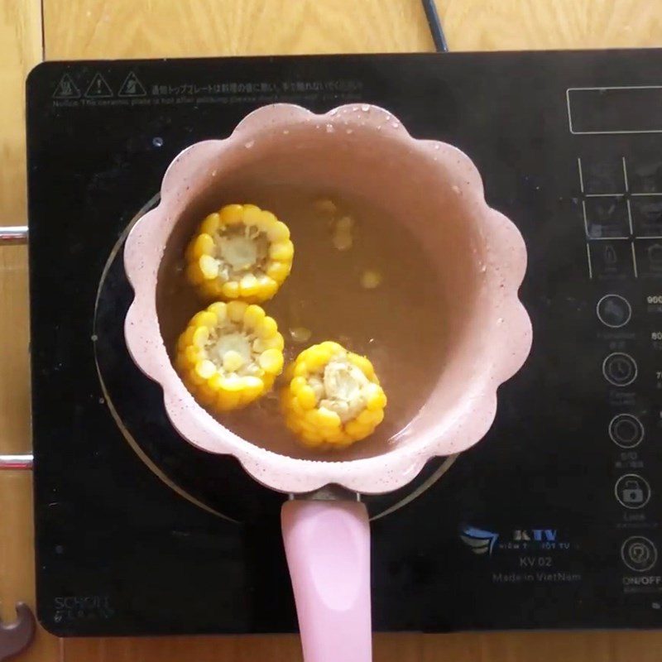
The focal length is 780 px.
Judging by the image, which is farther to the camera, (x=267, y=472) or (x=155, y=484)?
(x=155, y=484)

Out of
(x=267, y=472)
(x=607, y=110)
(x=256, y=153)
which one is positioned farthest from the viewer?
(x=607, y=110)

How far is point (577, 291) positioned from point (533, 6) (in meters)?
0.24

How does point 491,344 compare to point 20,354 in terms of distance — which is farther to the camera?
point 20,354

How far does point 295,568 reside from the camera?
1.34 feet

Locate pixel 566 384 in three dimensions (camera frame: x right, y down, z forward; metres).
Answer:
(0.16, 0.04, 0.54)

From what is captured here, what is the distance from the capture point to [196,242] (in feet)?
1.62

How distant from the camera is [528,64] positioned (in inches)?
22.9

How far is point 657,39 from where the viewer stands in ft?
2.02

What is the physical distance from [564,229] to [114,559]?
38 cm

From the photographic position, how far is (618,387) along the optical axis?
542 mm

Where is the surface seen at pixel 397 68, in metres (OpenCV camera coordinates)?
(0.05, -0.19, 0.58)

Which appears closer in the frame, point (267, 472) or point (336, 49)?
point (267, 472)

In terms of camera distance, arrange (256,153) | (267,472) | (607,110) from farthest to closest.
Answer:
1. (607,110)
2. (256,153)
3. (267,472)

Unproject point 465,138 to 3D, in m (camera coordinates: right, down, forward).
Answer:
(0.10, -0.14, 0.57)

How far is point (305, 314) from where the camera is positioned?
21.6 inches

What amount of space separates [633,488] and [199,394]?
30cm

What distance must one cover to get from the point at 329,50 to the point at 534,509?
0.37 m

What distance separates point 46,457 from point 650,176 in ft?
1.53

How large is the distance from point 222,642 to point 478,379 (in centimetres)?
26

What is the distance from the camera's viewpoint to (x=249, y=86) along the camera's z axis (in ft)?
1.87

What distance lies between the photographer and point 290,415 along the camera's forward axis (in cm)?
49

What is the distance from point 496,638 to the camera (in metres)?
0.53
